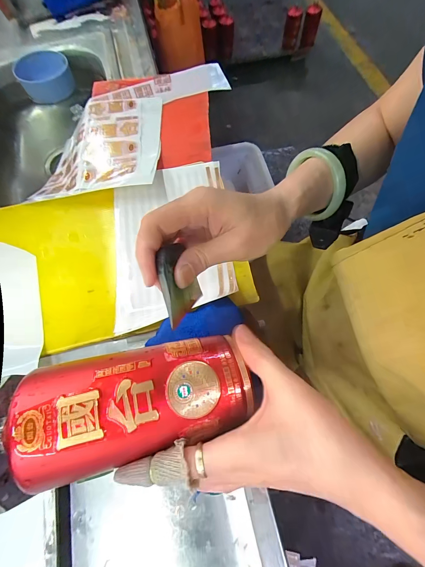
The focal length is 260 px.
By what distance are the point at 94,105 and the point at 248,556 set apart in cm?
68.2

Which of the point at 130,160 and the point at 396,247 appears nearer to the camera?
the point at 396,247

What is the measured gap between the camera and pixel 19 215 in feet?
1.26

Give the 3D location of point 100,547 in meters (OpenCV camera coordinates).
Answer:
(-0.110, 0.260, 0.253)

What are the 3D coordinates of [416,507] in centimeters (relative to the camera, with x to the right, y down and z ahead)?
(11.9, 13.1, 15.0)

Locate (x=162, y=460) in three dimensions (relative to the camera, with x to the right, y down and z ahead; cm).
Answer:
(-3.5, 12.2, 17.8)

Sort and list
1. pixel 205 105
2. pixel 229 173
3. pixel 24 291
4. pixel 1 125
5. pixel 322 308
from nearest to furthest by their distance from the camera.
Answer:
1. pixel 322 308
2. pixel 24 291
3. pixel 205 105
4. pixel 1 125
5. pixel 229 173

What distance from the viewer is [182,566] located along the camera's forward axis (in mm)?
244

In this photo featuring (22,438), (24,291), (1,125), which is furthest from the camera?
(1,125)

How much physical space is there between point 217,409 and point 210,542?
6.61 inches

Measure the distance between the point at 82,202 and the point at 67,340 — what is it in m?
0.20

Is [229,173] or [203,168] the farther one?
[229,173]

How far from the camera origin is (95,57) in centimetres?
56.4

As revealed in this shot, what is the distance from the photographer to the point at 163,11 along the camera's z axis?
30.33 inches

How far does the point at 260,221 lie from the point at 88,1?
0.79 meters

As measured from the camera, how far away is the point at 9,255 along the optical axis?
38.0 cm

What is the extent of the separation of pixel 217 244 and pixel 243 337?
7.6 centimetres

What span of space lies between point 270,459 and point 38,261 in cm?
38.0

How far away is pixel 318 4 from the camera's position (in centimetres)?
160.6

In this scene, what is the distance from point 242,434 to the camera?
0.17 metres

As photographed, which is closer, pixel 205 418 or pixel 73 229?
pixel 205 418

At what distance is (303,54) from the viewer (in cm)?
174.2

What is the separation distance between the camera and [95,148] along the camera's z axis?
1.392ft
